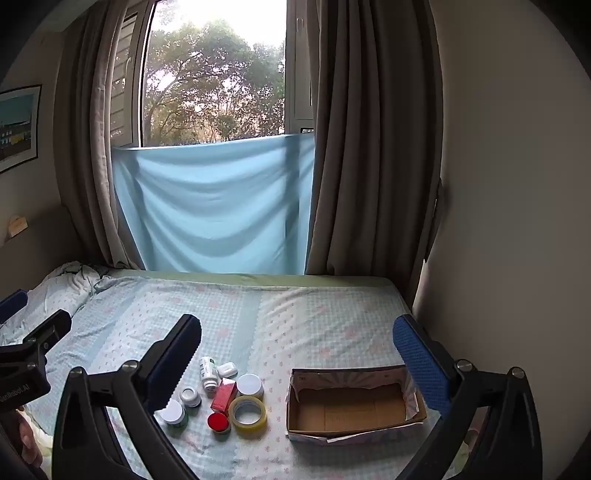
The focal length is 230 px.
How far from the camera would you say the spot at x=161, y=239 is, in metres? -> 1.218 metres
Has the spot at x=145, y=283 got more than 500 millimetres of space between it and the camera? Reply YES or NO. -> YES
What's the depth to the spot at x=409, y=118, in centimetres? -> 72.2 centimetres
